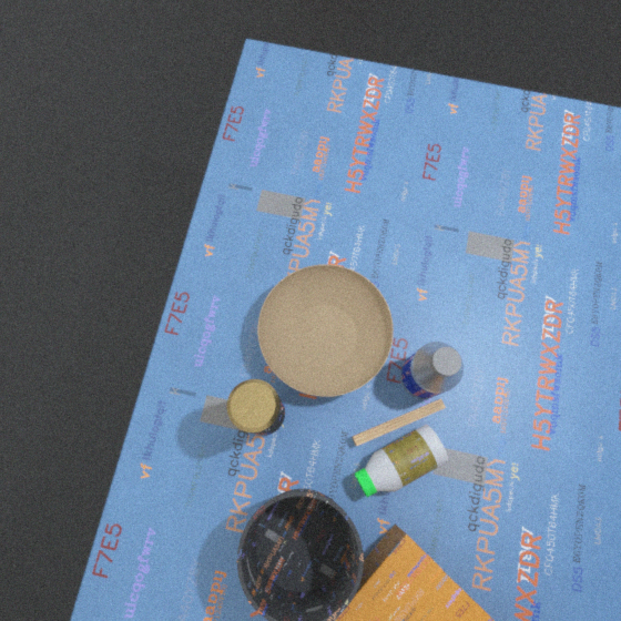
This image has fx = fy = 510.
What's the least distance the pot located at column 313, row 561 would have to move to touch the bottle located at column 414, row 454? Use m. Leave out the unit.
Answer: 0.031
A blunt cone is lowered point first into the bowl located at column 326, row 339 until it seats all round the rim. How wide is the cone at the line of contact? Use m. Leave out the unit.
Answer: 0.160
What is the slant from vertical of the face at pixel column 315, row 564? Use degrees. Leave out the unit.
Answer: 90
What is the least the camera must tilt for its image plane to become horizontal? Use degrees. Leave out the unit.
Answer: 15
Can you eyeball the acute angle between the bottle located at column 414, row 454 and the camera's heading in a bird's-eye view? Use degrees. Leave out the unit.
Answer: 61
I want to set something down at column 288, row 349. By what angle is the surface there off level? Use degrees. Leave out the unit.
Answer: 33
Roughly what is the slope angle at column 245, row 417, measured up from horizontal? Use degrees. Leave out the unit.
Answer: 0
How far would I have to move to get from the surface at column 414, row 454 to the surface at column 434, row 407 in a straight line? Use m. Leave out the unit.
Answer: 0.071
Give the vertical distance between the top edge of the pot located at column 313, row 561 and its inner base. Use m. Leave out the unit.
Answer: 0.099
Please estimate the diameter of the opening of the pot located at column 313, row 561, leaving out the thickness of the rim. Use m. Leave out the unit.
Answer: 0.116
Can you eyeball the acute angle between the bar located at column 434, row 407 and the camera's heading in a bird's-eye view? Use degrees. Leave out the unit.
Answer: 67
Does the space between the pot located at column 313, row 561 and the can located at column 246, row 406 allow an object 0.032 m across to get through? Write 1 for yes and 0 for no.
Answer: 1
